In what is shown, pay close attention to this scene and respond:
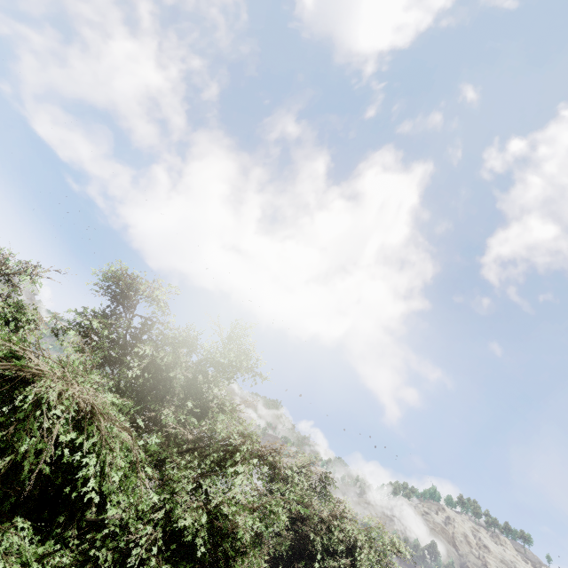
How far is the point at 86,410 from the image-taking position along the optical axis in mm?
2520

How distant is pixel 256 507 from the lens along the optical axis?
4.06 m

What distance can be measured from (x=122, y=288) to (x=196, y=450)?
10.3ft

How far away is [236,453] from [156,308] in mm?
2646

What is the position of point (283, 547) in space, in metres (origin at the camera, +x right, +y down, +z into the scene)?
(-0.01, 7.41, 7.99)

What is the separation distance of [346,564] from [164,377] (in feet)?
26.0

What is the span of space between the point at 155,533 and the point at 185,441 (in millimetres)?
1677

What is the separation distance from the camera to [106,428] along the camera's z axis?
7.72 ft

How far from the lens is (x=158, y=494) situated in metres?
3.82

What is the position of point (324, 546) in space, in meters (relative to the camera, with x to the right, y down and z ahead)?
(1.21, 7.86, 8.52)

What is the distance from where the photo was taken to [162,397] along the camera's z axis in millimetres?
5332

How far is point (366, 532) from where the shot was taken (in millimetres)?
8836

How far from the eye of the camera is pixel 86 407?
254cm

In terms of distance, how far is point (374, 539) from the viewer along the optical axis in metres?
8.30

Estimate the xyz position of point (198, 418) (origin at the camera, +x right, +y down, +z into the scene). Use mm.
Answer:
(-1864, 2926, 6180)

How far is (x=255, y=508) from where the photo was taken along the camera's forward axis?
14.4ft
